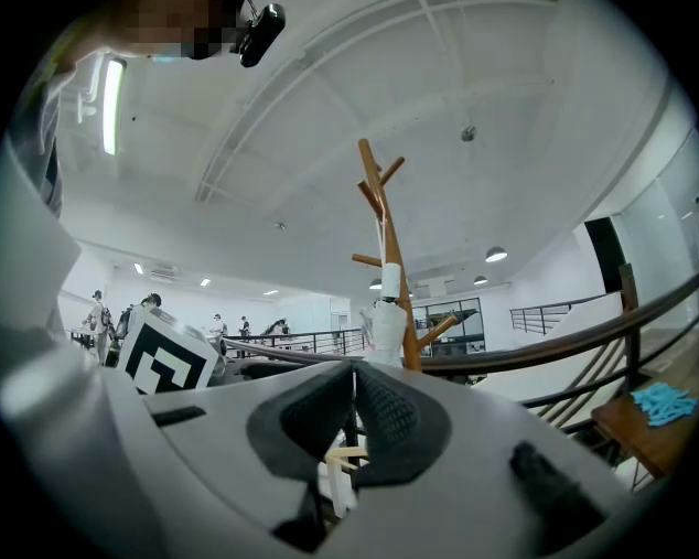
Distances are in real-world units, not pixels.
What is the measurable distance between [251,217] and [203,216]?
3.649 ft

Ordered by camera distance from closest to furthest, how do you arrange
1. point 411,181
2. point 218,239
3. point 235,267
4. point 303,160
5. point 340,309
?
point 303,160 < point 411,181 < point 218,239 < point 235,267 < point 340,309

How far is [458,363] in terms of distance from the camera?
57.0 centimetres

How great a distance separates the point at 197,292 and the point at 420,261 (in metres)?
7.587

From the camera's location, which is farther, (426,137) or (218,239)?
(218,239)

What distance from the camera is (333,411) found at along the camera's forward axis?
0.261 feet

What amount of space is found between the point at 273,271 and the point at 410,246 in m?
4.045

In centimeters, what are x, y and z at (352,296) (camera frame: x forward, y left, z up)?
(650.0, -10.8, -65.2)

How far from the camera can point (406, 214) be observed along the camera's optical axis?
3507mm

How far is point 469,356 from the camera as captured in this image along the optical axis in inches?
22.33

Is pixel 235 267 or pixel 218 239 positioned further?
pixel 235 267

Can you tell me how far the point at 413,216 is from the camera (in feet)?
11.654

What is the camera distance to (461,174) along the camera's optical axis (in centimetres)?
238.9

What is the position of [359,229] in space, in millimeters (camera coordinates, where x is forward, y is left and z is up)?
(4021, -258, 1232)

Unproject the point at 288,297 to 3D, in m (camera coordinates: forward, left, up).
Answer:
(6.094, 2.318, -0.669)

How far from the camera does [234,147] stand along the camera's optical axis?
5.675ft

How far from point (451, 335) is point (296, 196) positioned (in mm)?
7386

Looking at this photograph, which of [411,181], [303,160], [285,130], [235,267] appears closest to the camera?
[285,130]

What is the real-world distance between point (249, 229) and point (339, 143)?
106.31 inches

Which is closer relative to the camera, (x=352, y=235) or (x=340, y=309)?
(x=352, y=235)

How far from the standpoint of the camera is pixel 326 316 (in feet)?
19.895

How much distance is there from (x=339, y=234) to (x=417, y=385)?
14.116ft

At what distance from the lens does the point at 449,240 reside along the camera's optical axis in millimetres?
4234
